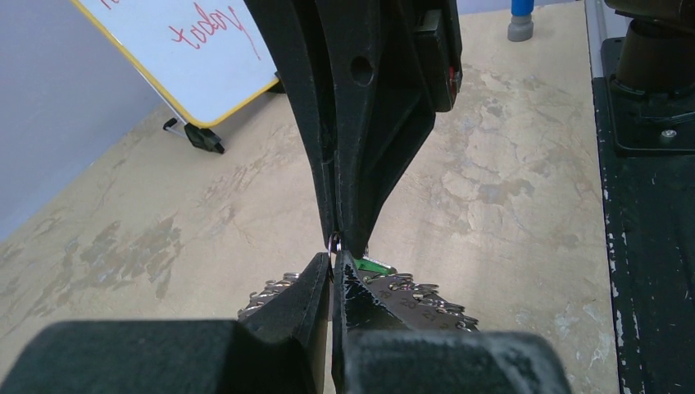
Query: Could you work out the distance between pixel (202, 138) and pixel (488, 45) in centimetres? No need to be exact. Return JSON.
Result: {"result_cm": 42}
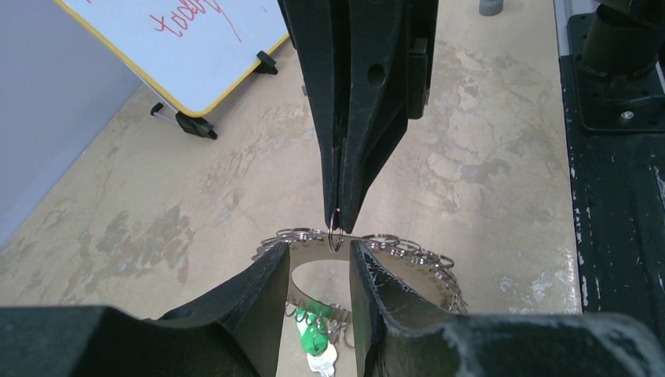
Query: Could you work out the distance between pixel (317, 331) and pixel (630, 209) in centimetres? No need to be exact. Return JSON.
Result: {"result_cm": 28}
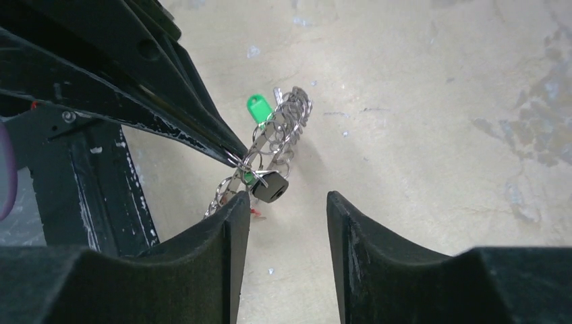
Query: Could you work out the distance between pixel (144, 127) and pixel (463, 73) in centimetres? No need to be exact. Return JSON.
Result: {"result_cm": 34}
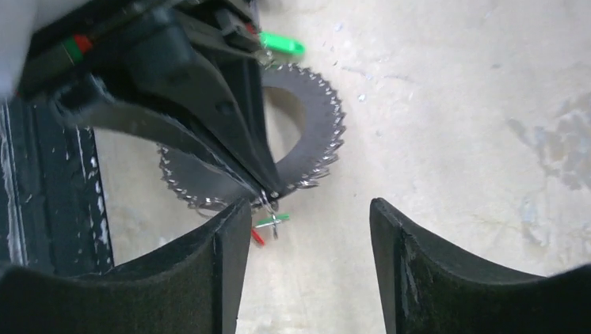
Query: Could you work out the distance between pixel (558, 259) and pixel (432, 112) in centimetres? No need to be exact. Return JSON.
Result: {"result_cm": 17}
